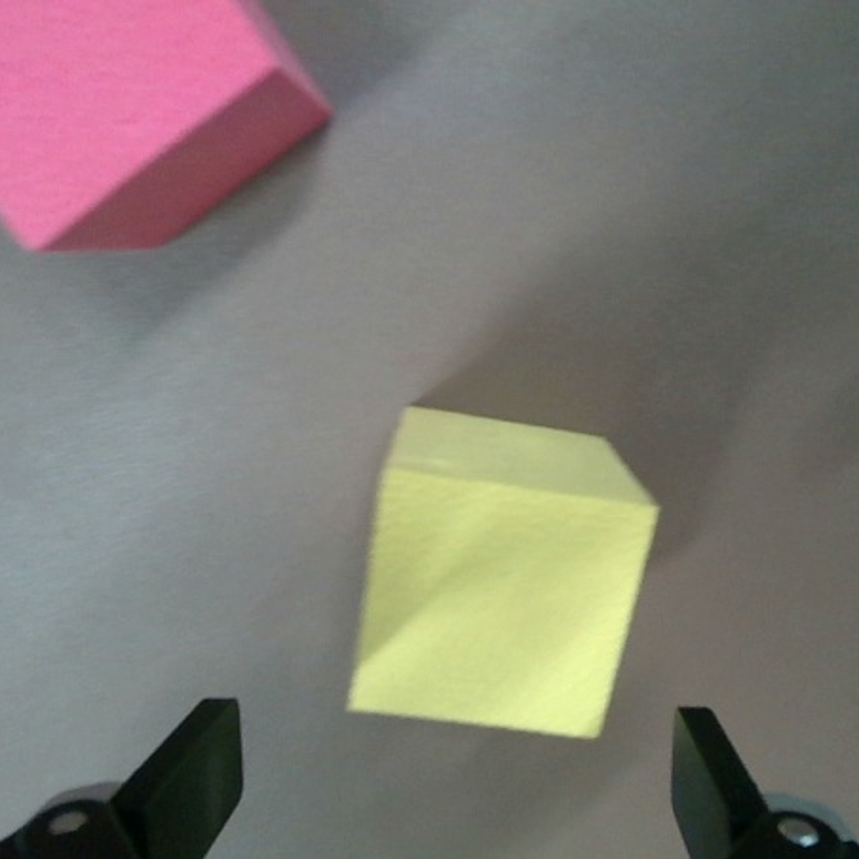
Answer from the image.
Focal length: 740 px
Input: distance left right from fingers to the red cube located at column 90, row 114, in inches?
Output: Roughly 2.5in to the left.
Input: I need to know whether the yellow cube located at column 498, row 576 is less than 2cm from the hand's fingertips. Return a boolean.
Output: False
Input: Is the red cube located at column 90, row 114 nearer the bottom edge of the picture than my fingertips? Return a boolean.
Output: False.
